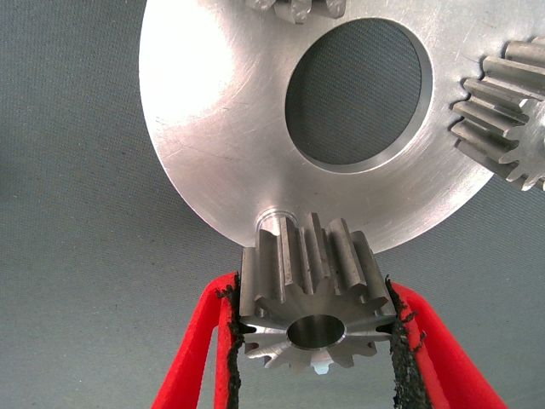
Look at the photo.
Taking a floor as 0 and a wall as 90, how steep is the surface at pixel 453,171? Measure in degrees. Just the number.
2
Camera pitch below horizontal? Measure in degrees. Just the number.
56
